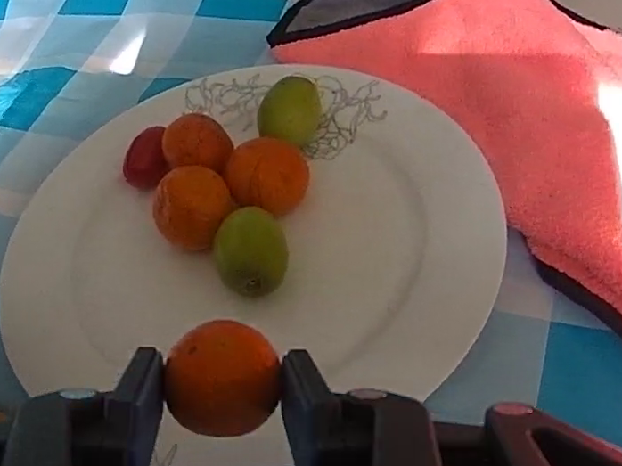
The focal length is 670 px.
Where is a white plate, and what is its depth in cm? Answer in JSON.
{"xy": [388, 291], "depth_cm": 23.4}
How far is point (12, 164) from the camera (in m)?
0.355
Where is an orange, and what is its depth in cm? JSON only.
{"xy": [219, 380], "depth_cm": 13.4}
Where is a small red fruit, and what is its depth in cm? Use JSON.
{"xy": [145, 159], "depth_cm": 29.6}
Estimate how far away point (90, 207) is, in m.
0.300
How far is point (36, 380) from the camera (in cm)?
23.5
